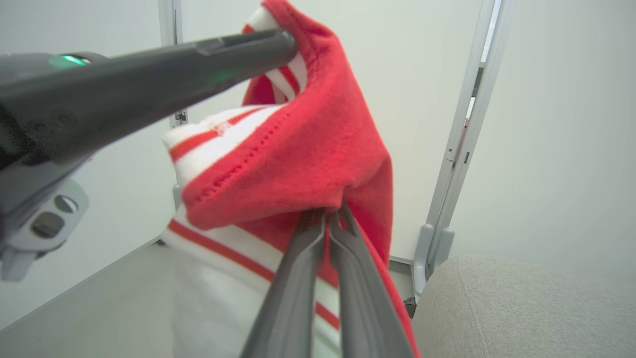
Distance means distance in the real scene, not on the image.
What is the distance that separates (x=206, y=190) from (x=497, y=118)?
845mm

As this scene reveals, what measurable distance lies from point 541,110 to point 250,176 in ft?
2.894

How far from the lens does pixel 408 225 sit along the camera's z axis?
0.854 meters

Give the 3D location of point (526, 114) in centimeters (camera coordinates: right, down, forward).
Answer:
(58.8, -18.3, 66.2)

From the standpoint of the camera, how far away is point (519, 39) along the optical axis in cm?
62.1

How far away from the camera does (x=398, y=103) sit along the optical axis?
29.64 inches

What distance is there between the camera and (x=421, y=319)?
495 mm

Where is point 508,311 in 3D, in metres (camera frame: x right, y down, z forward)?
(0.286, 0.197, 0.354)

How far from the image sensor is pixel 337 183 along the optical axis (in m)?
0.088

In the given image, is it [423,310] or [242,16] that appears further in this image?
[242,16]

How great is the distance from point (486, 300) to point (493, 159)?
49.3cm

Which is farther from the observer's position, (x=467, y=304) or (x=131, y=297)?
(x=131, y=297)

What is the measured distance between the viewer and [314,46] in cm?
8.9

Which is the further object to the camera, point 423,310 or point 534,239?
point 534,239

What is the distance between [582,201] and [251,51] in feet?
3.293

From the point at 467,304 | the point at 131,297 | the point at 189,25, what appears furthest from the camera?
the point at 189,25

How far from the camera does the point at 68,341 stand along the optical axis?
0.583 metres

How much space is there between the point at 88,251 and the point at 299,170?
0.881 metres

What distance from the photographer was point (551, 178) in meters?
0.687

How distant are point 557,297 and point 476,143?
0.469 meters

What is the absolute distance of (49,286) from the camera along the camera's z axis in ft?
1.901

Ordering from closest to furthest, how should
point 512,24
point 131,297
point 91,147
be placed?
point 91,147 → point 512,24 → point 131,297

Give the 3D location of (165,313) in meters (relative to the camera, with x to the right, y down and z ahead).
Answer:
(-0.437, 0.385, 0.689)
